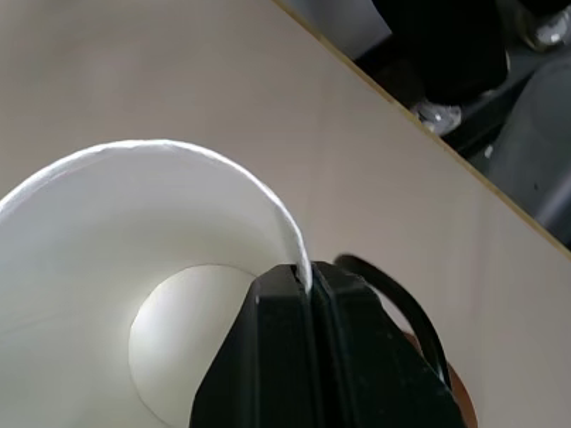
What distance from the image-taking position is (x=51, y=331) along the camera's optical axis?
0.113 meters

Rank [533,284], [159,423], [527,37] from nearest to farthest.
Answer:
[159,423]
[533,284]
[527,37]

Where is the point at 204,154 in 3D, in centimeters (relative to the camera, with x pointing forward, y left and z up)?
(8.5, 1.3, 0.9)

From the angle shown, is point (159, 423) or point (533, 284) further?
point (533, 284)

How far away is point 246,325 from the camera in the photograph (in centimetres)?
7.1

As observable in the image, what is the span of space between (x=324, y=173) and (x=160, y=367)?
209 millimetres

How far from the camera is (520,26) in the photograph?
3.215 feet

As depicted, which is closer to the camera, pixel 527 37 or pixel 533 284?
pixel 533 284

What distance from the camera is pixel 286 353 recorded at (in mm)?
66

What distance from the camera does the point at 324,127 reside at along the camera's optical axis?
0.350 metres

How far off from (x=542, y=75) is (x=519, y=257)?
18.1cm

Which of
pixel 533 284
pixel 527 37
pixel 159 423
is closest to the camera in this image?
pixel 159 423

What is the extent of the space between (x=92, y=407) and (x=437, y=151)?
0.833 ft

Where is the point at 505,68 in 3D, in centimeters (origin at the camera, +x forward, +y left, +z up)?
(93.7, -35.3, 23.5)

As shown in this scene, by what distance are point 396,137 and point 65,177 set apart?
269mm

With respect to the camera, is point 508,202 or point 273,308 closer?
point 273,308

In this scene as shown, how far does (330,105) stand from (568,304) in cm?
17.5

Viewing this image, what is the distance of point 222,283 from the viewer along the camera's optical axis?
0.154 metres

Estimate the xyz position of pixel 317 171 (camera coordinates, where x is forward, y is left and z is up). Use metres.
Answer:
(0.340, -0.018, 0.025)

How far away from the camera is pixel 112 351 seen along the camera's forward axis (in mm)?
140

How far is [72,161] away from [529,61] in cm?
102.2

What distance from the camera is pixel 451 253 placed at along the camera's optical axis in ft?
0.977

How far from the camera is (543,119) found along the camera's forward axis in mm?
413
